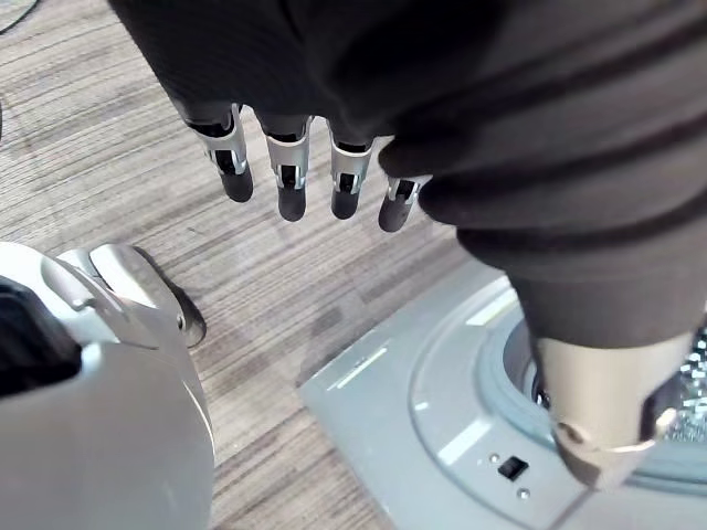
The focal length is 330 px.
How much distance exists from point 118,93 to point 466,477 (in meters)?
0.702

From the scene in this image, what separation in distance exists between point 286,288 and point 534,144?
0.573 meters

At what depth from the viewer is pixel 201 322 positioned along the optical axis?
55.1 cm

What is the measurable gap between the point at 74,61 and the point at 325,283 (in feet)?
1.719

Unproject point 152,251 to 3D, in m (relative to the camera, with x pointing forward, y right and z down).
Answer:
(0.534, -0.336, -0.040)

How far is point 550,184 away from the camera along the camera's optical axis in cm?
4.6

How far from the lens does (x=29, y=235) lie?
48.7cm

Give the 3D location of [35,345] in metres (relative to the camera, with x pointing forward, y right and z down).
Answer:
(0.147, -0.145, 0.030)

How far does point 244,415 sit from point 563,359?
59.4 cm

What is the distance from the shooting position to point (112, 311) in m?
0.172

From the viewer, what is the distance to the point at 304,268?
604 millimetres

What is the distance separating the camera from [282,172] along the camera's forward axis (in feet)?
0.539

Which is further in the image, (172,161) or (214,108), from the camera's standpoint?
(172,161)

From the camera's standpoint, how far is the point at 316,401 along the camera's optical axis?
599mm

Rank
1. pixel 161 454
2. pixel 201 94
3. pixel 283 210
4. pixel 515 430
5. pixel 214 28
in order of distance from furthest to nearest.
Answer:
1. pixel 515 430
2. pixel 283 210
3. pixel 161 454
4. pixel 201 94
5. pixel 214 28

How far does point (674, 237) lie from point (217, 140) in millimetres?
134

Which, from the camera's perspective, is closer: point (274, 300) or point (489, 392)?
point (489, 392)

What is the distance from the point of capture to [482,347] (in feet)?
1.180

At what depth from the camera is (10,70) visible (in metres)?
0.485

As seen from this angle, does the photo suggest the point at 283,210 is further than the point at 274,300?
No

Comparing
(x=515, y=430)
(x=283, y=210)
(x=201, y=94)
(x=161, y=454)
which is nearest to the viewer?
(x=201, y=94)

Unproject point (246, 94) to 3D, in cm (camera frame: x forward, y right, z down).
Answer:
(7.8, -2.7, -4.3)

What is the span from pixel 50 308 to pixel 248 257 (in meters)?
0.426
